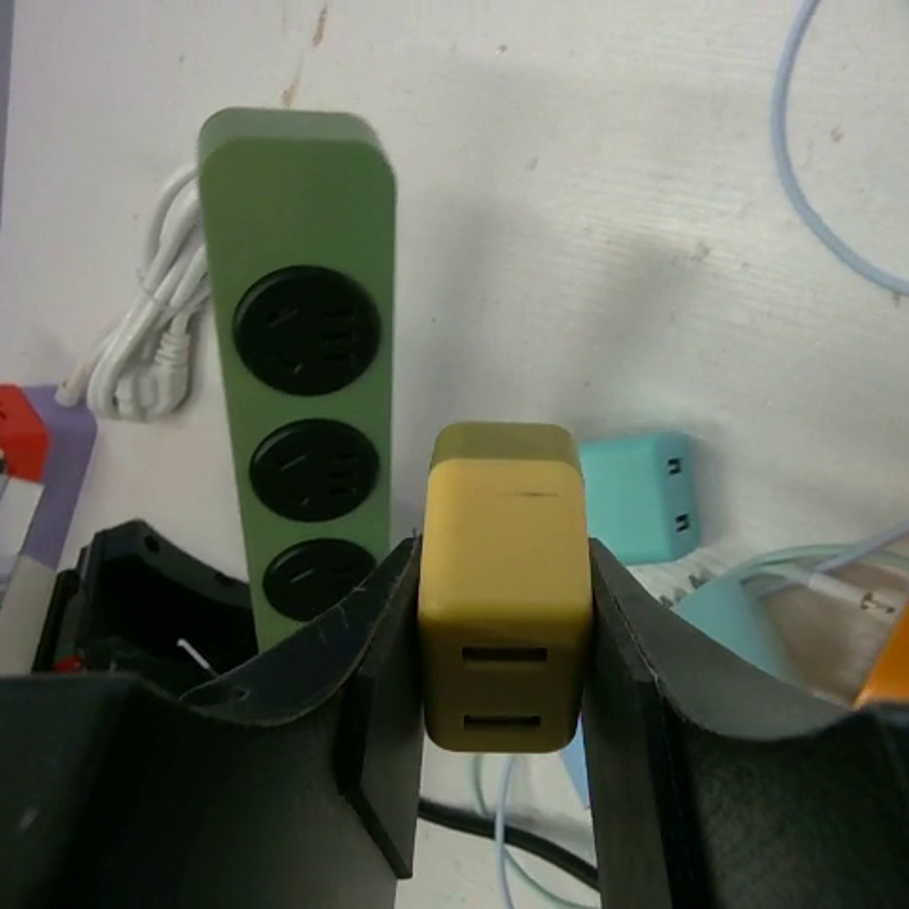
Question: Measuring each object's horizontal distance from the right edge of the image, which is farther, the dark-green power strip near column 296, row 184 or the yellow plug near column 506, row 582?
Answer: the dark-green power strip

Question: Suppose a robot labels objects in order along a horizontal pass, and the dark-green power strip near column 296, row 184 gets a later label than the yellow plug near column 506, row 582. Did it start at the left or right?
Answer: right

